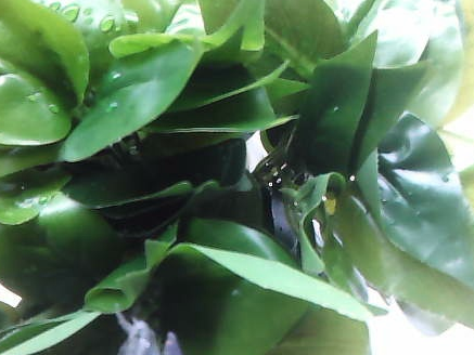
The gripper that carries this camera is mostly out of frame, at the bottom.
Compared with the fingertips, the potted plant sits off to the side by 3.5 cm to the left.
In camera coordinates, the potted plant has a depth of 17.0 cm.
